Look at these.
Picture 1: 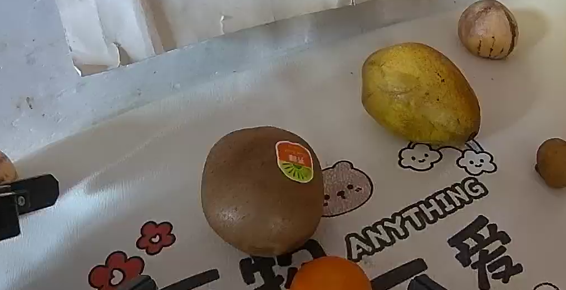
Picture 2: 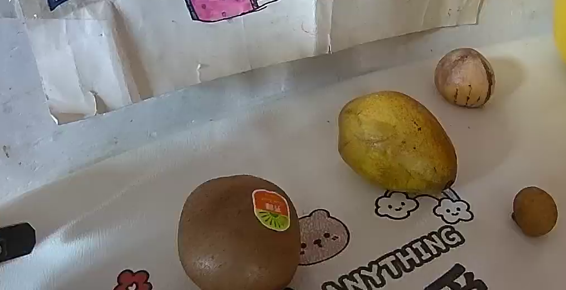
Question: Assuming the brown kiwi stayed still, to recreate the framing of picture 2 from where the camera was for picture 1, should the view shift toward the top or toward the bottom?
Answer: toward the top

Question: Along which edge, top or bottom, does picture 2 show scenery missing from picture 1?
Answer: top

